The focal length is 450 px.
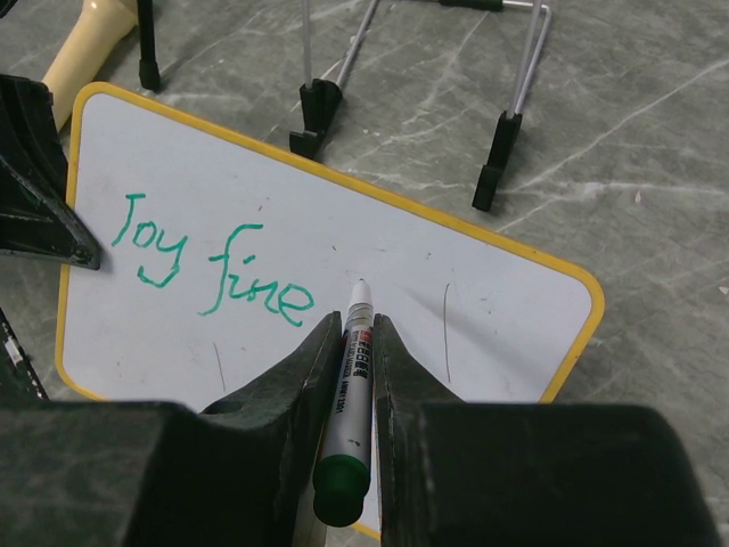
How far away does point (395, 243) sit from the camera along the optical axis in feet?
0.758

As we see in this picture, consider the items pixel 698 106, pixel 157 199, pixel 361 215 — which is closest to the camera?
pixel 361 215

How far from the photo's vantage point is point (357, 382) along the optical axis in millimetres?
108

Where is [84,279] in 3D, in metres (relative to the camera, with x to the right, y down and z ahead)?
(-0.182, 0.006, 0.281)

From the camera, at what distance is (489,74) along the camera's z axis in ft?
1.146

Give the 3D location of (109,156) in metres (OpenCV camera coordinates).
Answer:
(-0.149, -0.065, 0.251)

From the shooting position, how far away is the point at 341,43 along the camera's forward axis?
0.393m

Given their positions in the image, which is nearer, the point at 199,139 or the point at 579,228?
the point at 199,139

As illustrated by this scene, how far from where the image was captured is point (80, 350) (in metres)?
0.298

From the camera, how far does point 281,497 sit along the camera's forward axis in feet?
0.207

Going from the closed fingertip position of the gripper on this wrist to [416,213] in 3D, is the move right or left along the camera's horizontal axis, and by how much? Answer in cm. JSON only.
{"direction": "right", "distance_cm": 2.7}

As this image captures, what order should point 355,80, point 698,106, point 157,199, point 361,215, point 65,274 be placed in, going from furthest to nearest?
point 355,80 → point 698,106 → point 65,274 → point 157,199 → point 361,215

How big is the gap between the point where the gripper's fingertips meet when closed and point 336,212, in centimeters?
9.8

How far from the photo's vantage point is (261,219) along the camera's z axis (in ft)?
0.795

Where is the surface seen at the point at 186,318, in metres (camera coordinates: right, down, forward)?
(-0.113, 0.029, 0.271)

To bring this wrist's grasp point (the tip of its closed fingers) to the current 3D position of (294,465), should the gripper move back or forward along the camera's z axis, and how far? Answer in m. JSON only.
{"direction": "back", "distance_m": 0.081}

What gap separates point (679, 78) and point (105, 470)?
39.4 cm

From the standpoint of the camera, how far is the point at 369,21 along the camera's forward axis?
39.0 cm

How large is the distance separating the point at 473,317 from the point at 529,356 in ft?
0.115

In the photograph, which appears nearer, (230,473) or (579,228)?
(230,473)

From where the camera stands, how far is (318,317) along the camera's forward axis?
0.251 m

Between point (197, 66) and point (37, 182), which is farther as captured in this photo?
point (197, 66)

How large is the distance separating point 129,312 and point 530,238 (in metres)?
0.270

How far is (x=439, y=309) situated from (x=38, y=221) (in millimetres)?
243

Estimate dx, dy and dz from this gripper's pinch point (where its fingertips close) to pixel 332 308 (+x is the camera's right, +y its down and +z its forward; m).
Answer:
(-0.017, 0.002, 0.099)

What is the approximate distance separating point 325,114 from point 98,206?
18.2 centimetres

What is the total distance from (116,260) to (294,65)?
0.237 meters
